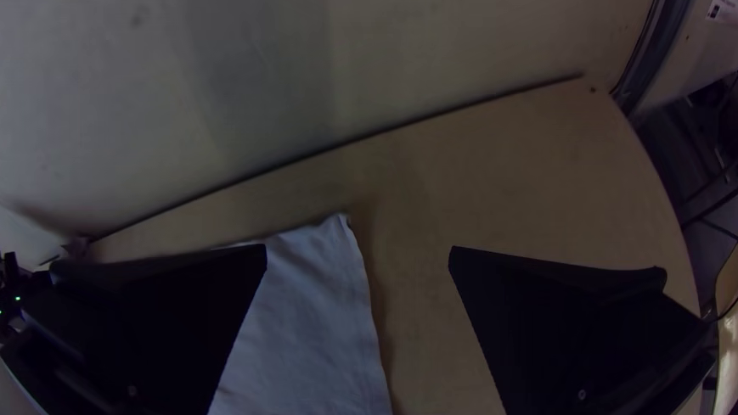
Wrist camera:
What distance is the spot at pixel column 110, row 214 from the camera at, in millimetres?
295
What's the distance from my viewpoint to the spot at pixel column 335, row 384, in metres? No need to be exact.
0.19
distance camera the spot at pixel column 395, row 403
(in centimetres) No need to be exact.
18
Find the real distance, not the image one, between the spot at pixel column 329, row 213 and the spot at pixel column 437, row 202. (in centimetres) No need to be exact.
9
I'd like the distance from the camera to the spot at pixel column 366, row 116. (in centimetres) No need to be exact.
26
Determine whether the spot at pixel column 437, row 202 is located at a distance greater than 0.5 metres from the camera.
no
